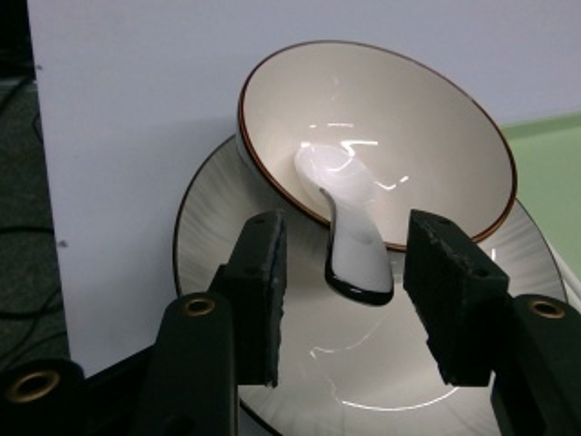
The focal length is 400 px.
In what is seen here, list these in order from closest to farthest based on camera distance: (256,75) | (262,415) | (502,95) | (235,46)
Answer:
(262,415) → (256,75) → (235,46) → (502,95)

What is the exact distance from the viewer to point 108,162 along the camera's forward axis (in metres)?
0.213

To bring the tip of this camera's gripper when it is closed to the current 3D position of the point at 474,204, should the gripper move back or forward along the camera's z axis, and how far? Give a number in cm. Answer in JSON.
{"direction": "forward", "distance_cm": 4.8}

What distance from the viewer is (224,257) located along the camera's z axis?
17.9 cm

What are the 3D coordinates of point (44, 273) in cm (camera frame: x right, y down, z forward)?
(-51.6, 11.7, 85.3)

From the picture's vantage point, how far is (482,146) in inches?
6.75

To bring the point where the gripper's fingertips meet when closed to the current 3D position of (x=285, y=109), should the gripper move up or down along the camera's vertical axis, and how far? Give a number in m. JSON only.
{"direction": "up", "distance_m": 0.057}

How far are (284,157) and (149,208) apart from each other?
0.073 m

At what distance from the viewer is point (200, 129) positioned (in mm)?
241

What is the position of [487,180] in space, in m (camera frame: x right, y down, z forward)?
(0.084, -0.016, 0.163)

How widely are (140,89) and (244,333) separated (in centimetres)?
22.1

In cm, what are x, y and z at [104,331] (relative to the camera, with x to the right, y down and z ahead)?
(-7.6, 4.6, 16.5)

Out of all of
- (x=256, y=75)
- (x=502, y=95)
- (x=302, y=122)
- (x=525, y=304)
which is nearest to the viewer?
(x=525, y=304)

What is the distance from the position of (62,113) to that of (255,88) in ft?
0.434

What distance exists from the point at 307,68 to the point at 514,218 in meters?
0.136

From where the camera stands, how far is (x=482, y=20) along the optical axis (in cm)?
40.1

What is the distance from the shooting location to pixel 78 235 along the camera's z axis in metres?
0.187

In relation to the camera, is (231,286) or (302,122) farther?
(302,122)

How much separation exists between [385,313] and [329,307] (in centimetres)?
2.8

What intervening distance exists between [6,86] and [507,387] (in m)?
1.389

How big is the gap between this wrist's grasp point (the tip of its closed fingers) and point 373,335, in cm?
8.2

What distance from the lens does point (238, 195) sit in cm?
19.3

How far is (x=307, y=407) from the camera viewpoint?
0.152 m

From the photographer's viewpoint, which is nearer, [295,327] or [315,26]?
[295,327]

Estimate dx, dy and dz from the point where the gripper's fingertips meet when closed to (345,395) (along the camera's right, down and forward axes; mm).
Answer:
(7, 65, 47)

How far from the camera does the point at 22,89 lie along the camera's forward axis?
1.120 meters

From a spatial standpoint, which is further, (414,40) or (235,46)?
(414,40)
